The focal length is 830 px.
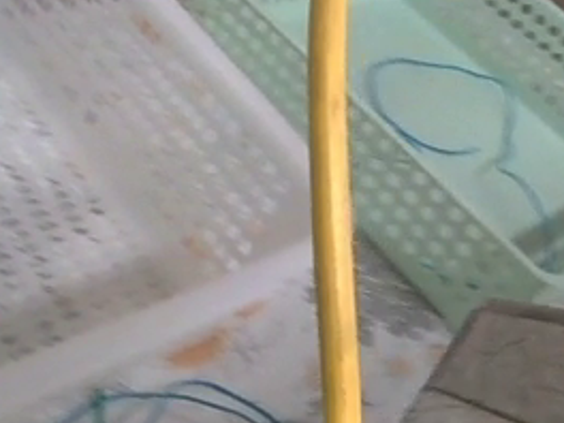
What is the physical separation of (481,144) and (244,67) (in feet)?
0.637

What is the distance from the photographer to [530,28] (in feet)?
2.160

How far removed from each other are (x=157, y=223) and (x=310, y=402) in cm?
13.1

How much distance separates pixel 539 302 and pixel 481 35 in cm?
33.1

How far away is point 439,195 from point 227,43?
19.0cm

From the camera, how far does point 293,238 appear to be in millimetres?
385

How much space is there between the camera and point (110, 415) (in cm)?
39.0

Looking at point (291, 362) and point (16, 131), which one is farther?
point (16, 131)

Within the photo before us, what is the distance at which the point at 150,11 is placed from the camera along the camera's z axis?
44.7 centimetres

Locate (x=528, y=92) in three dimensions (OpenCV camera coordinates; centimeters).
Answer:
(20.2, -9.7, 67.2)

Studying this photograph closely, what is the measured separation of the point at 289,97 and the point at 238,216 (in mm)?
143

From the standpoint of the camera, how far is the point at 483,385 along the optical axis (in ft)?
0.273

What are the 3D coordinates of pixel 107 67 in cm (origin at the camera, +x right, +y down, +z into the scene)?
(-9.8, -8.1, 48.0)

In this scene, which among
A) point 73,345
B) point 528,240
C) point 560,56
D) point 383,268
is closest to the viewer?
point 73,345

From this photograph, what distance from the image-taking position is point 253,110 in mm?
405

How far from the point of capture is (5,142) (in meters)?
0.487

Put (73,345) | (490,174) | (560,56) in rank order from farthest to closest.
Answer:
(560,56)
(490,174)
(73,345)

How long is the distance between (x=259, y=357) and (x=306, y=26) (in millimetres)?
336

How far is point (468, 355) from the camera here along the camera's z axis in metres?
0.089

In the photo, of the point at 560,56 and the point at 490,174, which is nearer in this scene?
the point at 490,174

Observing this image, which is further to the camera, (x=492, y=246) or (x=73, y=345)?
(x=492, y=246)

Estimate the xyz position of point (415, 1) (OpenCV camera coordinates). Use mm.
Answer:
(118, -184, 732)

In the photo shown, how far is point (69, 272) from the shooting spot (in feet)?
1.429
